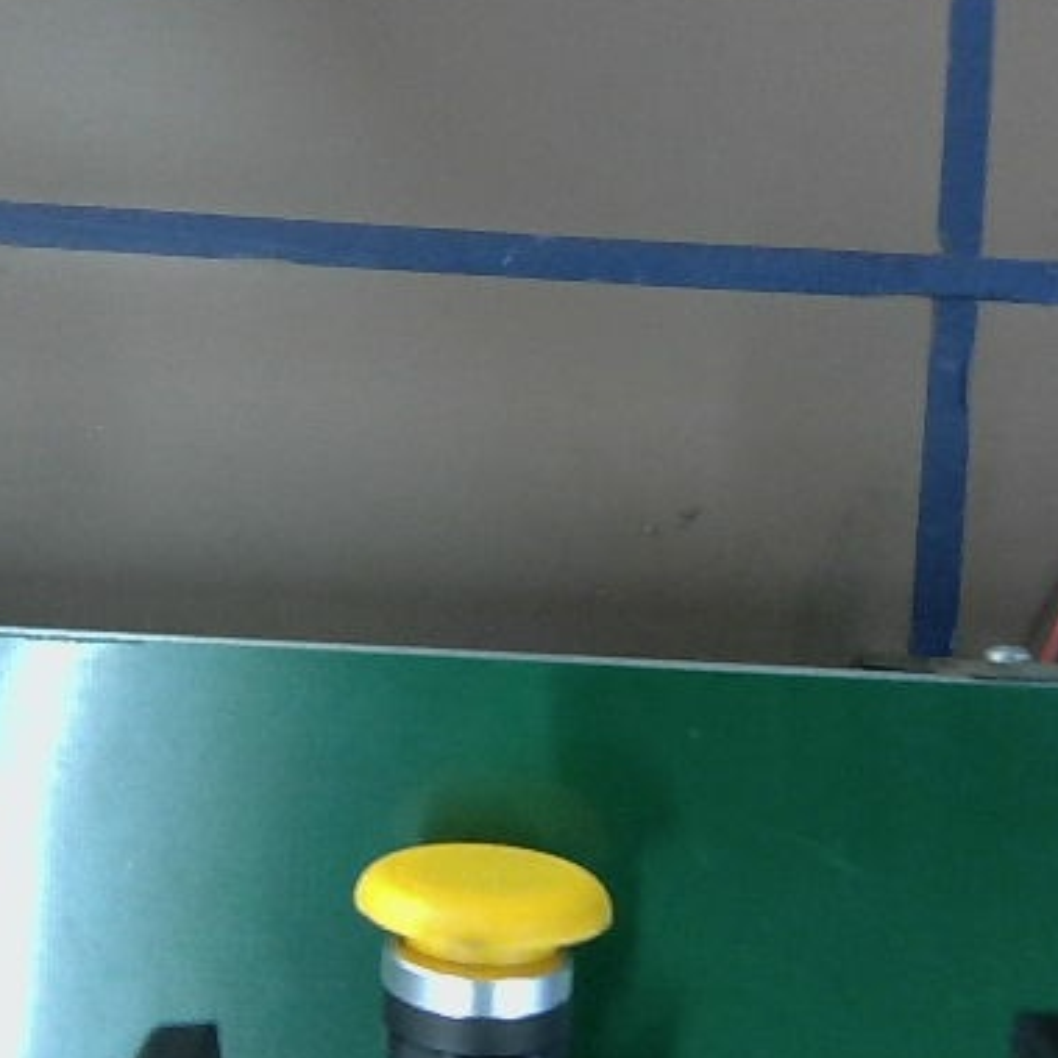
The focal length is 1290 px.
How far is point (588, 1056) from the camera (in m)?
0.218
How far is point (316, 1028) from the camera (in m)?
0.221
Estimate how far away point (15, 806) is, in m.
0.225
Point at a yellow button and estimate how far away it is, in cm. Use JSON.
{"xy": [485, 909], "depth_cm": 20.3}
